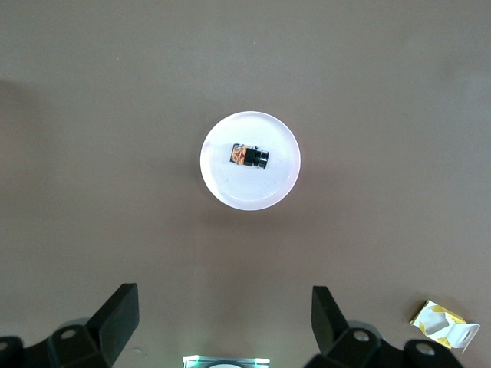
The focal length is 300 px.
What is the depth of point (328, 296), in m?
0.13
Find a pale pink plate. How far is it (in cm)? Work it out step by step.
Pixel: (253, 192)
Opposite edges: (215, 196), (286, 125)
Apparent span = √((286 − 215)² + (196 − 125)²) = 100 px
Physical span ≈ 18.8 cm
Distance from the camera = focal length × physical span ÷ apparent span = 300 × 18.8 ÷ 100 = 56.4 cm
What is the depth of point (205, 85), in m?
0.53
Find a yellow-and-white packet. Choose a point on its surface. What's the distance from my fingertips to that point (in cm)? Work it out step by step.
Where the fingertips would meet: at (227, 293), depth ≈ 16.4 cm
Yellow-and-white packet: at (445, 323), depth ≈ 62.7 cm
Ahead = object depth − fingertip depth = 62.7 − 16.4 = 46.3 cm
Right of the fingertips ≈ 43.3 cm
Down from the fingertips ≈ 23.6 cm
Straight-line distance = √(ahead² + right² + down²) = √(46.3² + 43.3² + 23.6²) = 67.6 cm
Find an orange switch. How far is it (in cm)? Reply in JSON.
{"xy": [248, 156], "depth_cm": 53.3}
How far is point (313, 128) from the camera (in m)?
0.55
